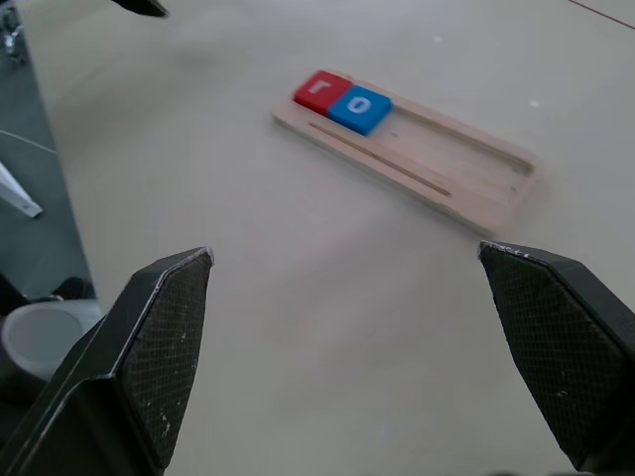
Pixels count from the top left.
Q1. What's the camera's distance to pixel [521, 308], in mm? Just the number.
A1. 83

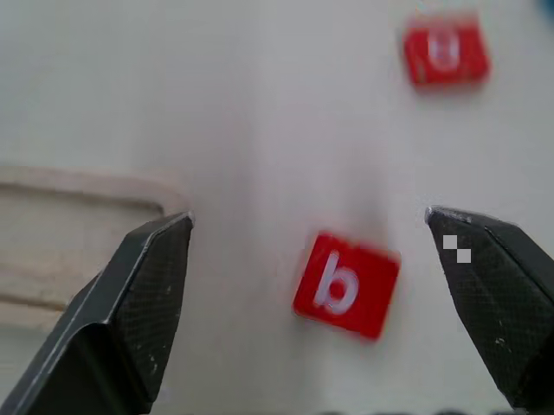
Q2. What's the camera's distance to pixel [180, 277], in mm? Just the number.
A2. 88

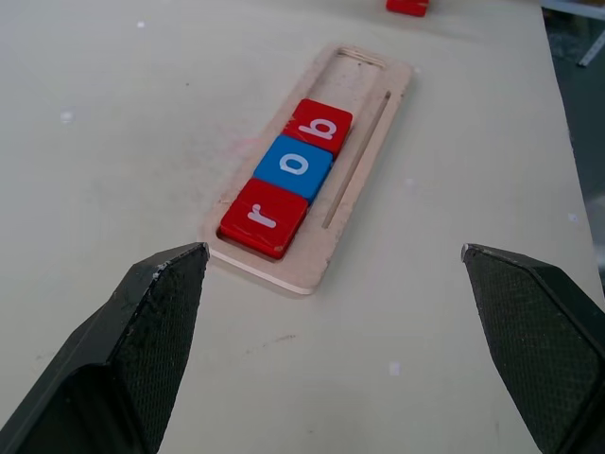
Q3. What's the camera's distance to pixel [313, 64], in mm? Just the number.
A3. 234

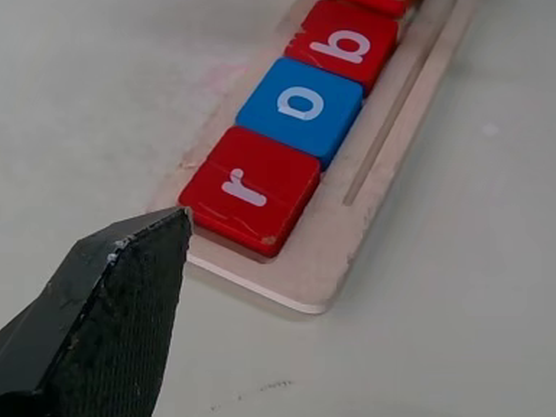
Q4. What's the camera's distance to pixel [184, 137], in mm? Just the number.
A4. 182

